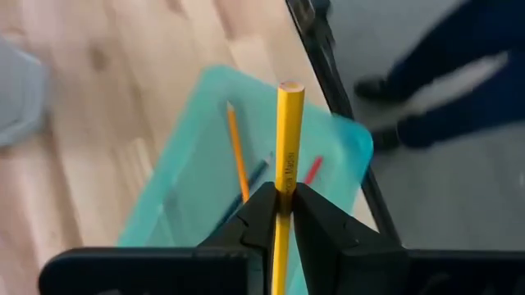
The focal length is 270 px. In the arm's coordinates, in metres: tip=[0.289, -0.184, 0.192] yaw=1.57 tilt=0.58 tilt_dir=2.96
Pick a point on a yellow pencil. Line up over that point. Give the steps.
Yellow pencil: pixel (288, 134)
Where the gripper would land: (253, 204)
Error right in the image ≈ -0.005 m (as if seen from straight overhead; perspective puts the point's pixel right of the landing spot)
Error up in the image ≈ 0.019 m
Image right, in the arm's axes = (cos(yaw), sin(yaw)) = (cos(1.57), sin(1.57)) = (0.001, 1.000)
Image up, in the arm's axes = (-sin(yaw), cos(yaw)) = (-1.000, 0.001)
Move = error right * image right + error up * image up = -0.005 * (0.001, 1.000) + 0.019 * (-1.000, 0.001) = (-0.019, -0.005) m
Target = tip + move = (0.289, -0.184) + (-0.019, -0.005) = (0.270, -0.189) m
Distance to move = sqrt((-0.019)^2 + (-0.005)^2) = 0.01965 m
Lined up before moving (within 0.02 m)? 0.01965 < 0.02, so yes
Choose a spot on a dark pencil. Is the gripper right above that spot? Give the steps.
Dark pencil: pixel (251, 183)
Where the gripper would land: (253, 204)
Error right in the image ≈ -0.003 m
Error up in the image ≈ 0.024 m
Image right, in the arm's axes = (cos(yaw), sin(yaw)) = (cos(1.57), sin(1.57)) = (0.001, 1.000)
Image up, in the arm's axes = (-sin(yaw), cos(yaw)) = (-1.000, 0.001)
Move = error right * image right + error up * image up = -0.003 * (0.001, 1.000) + 0.024 * (-1.000, 0.001) = (-0.024, -0.003) m
Target = tip + move = (0.289, -0.184) + (-0.024, -0.003) = (0.265, -0.187) m
Distance to move = sqrt((-0.024)^2 + (-0.003)^2) = 0.024 m
Lined up (within 0.02 m)? 0.024 >= 0.02, so no
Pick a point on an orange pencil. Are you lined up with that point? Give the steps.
Orange pencil: pixel (238, 156)
Where the gripper would land: (253, 204)
Error right in the image ≈ -0.019 m
Error up in the image ≈ 0.056 m
Image right, in the arm's axes = (cos(yaw), sin(yaw)) = (cos(1.57), sin(1.57)) = (0.001, 1.000)
Image up, in the arm's axes = (-sin(yaw), cos(yaw)) = (-1.000, 0.001)
Move = error right * image right + error up * image up = -0.019 * (0.001, 1.000) + 0.056 * (-1.000, 0.001) = (-0.056, -0.019) m
Target = tip + move = (0.289, -0.184) + (-0.056, -0.019) = (0.233, -0.203) m
Distance to move = sqrt((-0.056)^2 + (-0.019)^2) = 0.059 m
Lined up (within 0.02 m)? 0.059 >= 0.02, so no
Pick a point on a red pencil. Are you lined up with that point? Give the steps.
Red pencil: pixel (312, 170)
Where the gripper would land: (253, 204)
Error right in the image ≈ 0.072 m
Error up in the image ≈ 0.041 m
Image right, in the arm's axes = (cos(yaw), sin(yaw)) = (cos(1.57), sin(1.57)) = (0.001, 1.000)
Image up, in the arm's axes = (-sin(yaw), cos(yaw)) = (-1.000, 0.001)
Move = error right * image right + error up * image up = 0.072 * (0.001, 1.000) + 0.041 * (-1.000, 0.001) = (-0.041, 0.072) m
Target = tip + move = (0.289, -0.184) + (-0.041, 0.072) = (0.248, -0.112) m
Distance to move = sqrt((-0.041)^2 + 0.072^2) = 0.083 m
Lined up (within 0.02 m)? 0.083 >= 0.02, so no
